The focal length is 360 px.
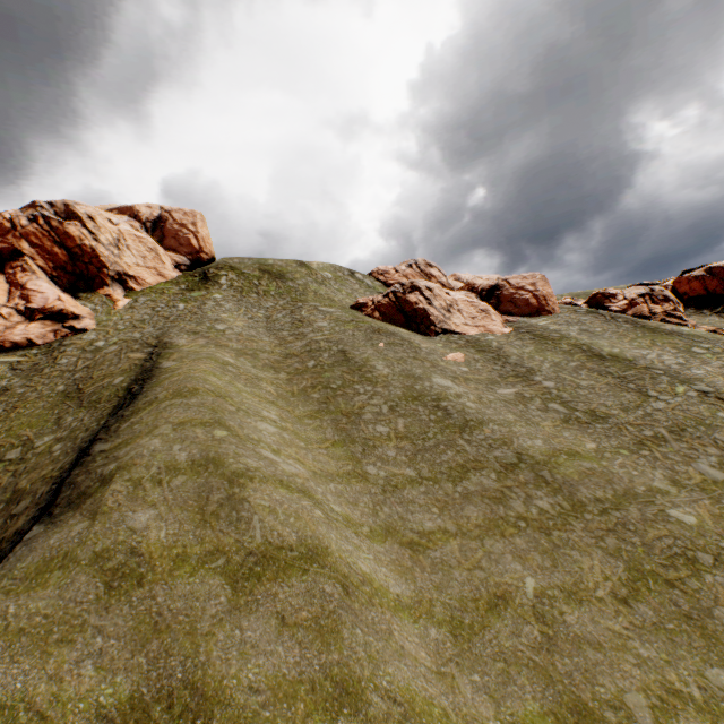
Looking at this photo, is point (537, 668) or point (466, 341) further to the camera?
point (466, 341)

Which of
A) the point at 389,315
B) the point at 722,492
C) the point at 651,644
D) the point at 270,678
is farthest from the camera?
the point at 389,315

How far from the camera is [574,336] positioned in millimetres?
35969

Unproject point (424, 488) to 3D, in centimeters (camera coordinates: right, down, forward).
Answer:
(312, 628, 1802)

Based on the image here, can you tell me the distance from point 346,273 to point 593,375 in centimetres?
4252

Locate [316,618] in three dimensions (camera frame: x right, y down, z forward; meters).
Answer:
(-1.27, 7.10, 10.03)

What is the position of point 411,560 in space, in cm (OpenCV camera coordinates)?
(191, 772, 1408)

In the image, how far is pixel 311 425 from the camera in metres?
22.1

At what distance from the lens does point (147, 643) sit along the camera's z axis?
8859 millimetres

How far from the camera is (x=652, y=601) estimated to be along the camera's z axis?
13.3m

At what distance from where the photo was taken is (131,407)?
1927 centimetres

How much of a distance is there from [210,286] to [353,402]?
1185 inches

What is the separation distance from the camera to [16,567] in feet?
33.6

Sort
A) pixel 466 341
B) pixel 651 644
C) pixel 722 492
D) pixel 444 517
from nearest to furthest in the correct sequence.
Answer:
pixel 651 644, pixel 444 517, pixel 722 492, pixel 466 341

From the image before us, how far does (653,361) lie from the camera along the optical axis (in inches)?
1173

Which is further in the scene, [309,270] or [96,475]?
[309,270]

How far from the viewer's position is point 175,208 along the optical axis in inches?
2044

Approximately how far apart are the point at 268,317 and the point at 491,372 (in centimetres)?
2458

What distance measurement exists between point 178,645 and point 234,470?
18.4ft

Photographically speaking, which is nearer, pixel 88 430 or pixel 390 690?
pixel 390 690

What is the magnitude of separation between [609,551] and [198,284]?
46740mm

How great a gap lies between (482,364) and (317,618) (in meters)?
26.0

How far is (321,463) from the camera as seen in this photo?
722 inches
